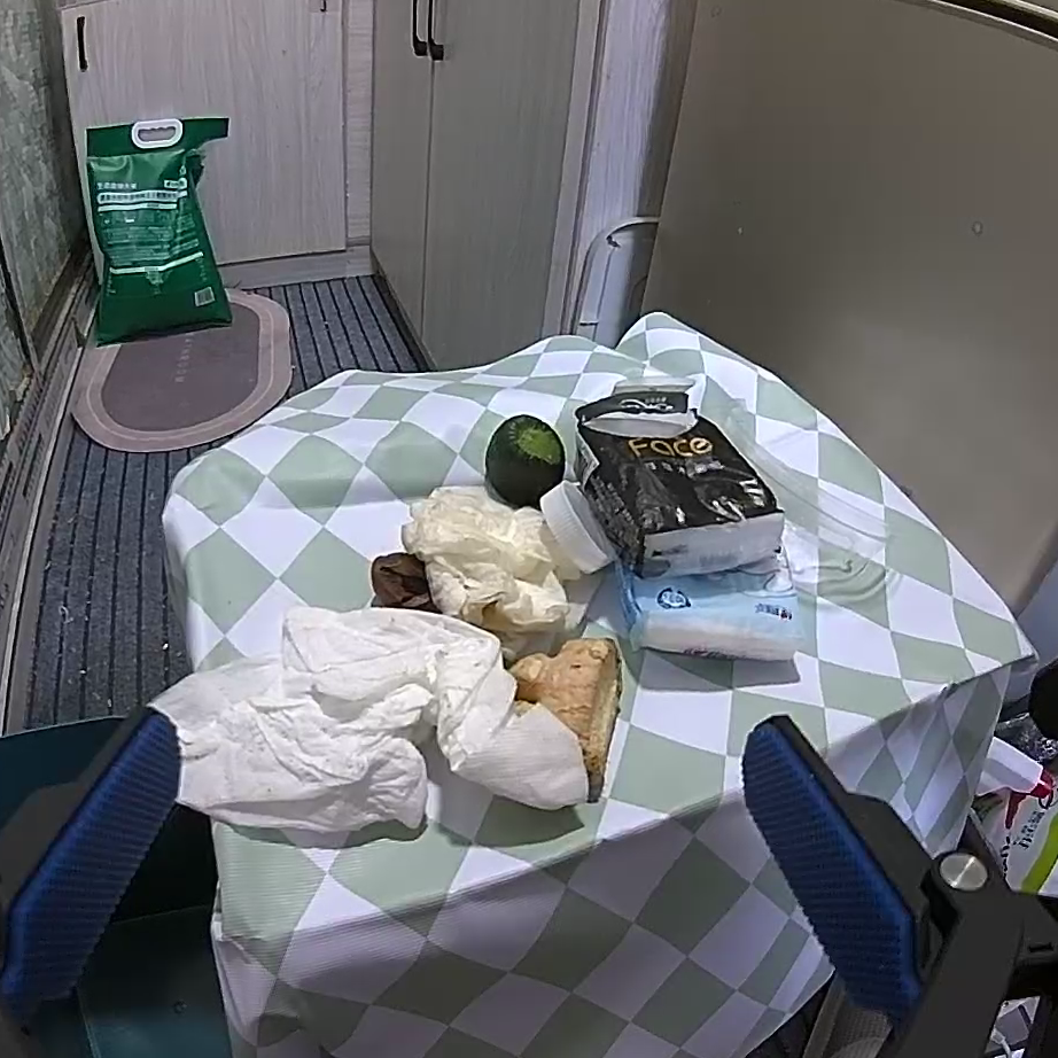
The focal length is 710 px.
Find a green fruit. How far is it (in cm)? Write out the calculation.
Pixel: (526, 450)
Opposite edges: (484, 461), (565, 461)
Size in pixels = 565 - 484 = 81 px
True size ~ 2.9 cm
Depth = focal length * true size / size in pixels = 710 * 2.9 / 81 = 25.4 cm
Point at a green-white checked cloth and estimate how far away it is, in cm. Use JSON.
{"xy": [864, 631], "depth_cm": 21.5}
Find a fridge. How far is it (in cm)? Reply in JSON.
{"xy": [922, 103], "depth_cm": 25.8}
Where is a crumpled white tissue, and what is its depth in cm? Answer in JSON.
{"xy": [348, 712], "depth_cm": 17.0}
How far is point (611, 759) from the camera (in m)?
0.181
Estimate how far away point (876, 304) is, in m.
0.341
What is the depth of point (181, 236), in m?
1.158
